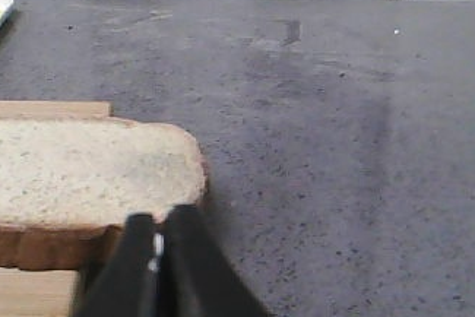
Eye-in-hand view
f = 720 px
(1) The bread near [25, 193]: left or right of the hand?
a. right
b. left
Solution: b.
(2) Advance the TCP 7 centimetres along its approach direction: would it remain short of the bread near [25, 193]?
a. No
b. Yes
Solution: b.
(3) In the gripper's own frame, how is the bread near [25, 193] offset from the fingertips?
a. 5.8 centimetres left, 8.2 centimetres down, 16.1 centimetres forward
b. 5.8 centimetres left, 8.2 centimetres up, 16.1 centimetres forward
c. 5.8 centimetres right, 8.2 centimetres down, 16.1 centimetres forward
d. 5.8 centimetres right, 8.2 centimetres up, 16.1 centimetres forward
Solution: a.
